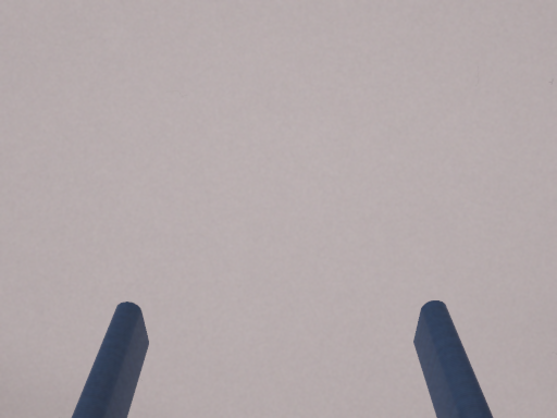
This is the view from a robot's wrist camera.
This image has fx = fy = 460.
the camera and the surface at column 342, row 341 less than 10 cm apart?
No.
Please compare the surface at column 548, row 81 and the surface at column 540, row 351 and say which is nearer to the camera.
surface at column 548, row 81
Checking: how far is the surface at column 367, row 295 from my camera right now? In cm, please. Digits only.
24.2
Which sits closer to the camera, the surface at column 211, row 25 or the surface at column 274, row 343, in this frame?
surface at column 211, row 25
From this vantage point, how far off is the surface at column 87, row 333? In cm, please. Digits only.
25.7
